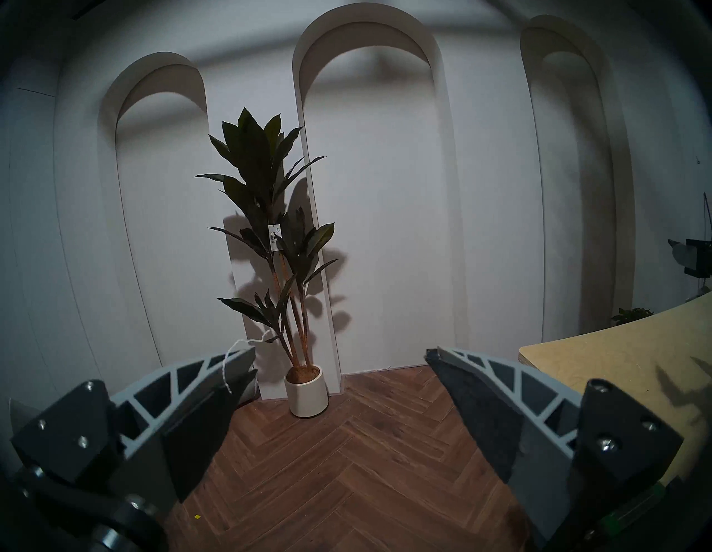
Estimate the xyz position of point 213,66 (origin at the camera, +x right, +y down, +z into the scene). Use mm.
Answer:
(-743, -1126, 1271)

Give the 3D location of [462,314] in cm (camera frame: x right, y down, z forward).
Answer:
(67.5, 24.2, 160.2)

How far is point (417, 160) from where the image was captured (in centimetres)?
155.7

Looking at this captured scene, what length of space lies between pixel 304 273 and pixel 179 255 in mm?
896

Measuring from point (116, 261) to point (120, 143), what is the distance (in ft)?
2.60

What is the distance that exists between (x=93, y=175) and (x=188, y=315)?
107.6 cm

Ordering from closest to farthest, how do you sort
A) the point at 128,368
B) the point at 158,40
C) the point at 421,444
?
the point at 421,444 < the point at 158,40 < the point at 128,368

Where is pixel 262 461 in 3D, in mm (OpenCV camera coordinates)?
(-404, 859, 1139)

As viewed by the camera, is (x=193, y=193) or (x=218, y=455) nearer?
(x=218, y=455)

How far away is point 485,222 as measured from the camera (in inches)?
56.59

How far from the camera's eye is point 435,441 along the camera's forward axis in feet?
3.75

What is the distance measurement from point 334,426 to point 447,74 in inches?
75.78

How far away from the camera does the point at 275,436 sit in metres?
1.30

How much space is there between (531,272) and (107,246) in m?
2.56

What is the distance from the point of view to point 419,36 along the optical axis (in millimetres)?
1333

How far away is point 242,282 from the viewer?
150.7 cm

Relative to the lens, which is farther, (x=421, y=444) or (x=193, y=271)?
(x=193, y=271)

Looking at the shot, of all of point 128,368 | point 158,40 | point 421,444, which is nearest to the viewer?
point 421,444

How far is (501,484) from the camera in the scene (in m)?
0.86

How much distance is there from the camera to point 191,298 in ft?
5.59

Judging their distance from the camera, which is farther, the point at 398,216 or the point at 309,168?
the point at 398,216

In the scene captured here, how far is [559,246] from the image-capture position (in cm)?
164.1

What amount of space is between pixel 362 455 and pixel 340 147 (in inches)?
63.01
